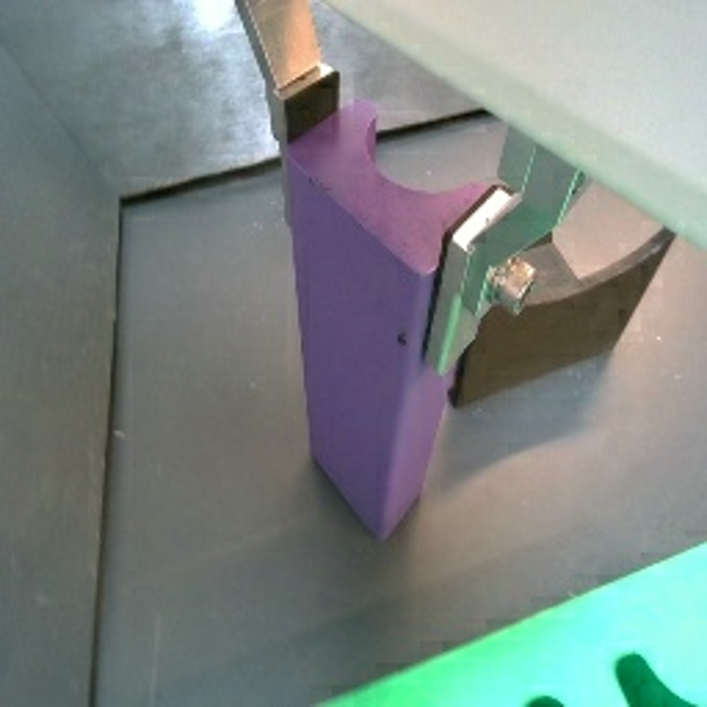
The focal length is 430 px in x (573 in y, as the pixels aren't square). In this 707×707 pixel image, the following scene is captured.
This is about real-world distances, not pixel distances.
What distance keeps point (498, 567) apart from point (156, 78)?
380 mm

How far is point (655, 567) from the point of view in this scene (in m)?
0.172

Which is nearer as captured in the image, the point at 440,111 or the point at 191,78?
the point at 191,78

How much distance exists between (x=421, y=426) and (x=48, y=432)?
0.198 meters

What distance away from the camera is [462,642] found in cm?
20.7

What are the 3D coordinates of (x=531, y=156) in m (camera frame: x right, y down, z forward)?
(0.039, -0.031, 0.089)

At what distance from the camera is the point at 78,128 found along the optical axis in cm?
35.5

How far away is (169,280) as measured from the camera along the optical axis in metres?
0.328

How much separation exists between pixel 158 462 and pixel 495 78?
244 mm

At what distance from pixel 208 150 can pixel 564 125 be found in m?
0.365

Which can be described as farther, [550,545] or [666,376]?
[666,376]

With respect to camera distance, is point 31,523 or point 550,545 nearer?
point 31,523

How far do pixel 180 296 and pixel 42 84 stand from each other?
18.4 cm

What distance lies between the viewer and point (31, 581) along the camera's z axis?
7.67 inches

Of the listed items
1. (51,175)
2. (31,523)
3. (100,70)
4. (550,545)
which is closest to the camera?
(31,523)

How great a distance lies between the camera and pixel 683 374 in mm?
277

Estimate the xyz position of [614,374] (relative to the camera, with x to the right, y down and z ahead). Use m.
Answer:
(0.175, 0.009, 0.278)

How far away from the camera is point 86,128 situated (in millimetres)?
356

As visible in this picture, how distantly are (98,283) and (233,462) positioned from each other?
14.8 cm

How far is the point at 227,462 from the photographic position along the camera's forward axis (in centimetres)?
25.5

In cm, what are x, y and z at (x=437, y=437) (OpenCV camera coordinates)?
(5.6, 3.7, 26.0)

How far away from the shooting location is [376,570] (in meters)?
0.224

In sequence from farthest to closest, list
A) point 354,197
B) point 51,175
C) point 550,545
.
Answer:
point 51,175
point 550,545
point 354,197
